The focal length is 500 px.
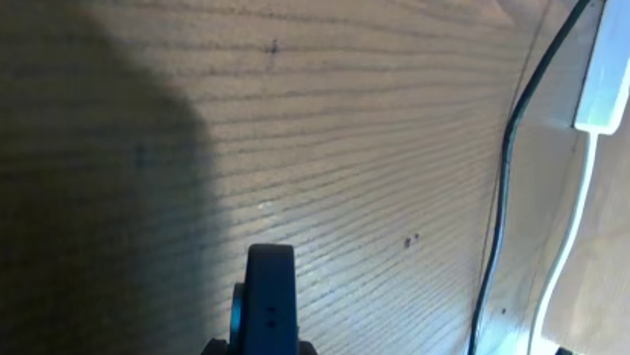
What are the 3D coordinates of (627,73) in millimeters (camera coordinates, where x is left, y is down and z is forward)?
(-232, -77, 395)

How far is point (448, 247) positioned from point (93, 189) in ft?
0.625

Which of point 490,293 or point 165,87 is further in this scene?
point 490,293

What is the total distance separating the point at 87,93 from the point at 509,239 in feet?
1.023

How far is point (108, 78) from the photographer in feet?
0.256

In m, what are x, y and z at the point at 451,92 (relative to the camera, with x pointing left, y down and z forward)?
(-0.051, -0.032, 0.195)

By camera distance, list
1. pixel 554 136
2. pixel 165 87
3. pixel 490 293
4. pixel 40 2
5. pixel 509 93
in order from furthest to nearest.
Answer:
pixel 554 136, pixel 490 293, pixel 509 93, pixel 165 87, pixel 40 2

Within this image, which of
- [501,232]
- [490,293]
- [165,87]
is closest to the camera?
[165,87]

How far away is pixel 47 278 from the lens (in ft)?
0.253

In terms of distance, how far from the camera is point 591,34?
37.8cm

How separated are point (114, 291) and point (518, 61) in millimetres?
227

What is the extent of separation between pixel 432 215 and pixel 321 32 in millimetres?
114

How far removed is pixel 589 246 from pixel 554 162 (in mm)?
489

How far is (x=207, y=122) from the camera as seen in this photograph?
0.098 m

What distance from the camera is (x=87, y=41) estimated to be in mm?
74

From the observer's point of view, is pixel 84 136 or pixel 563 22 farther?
pixel 563 22

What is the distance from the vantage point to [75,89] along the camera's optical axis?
0.242 ft

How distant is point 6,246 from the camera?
7.0 cm

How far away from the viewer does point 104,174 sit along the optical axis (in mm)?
81

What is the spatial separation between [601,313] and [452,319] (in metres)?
0.683

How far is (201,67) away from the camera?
3.68 inches

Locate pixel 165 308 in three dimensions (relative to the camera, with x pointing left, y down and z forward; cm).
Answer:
(3.1, 2.7, 10.0)

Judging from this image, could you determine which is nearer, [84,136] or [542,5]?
[84,136]
